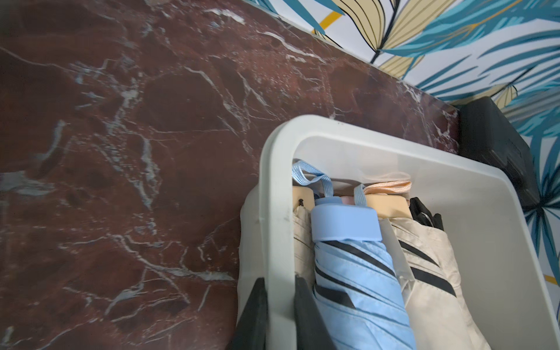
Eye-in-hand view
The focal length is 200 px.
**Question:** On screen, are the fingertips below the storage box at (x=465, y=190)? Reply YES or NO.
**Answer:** YES.

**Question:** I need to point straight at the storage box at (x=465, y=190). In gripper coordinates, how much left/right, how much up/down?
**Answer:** Right by 20.1 cm / down by 2.2 cm.

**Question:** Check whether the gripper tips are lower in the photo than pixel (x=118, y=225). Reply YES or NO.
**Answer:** YES.

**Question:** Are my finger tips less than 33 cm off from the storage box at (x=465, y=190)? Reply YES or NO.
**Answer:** YES.

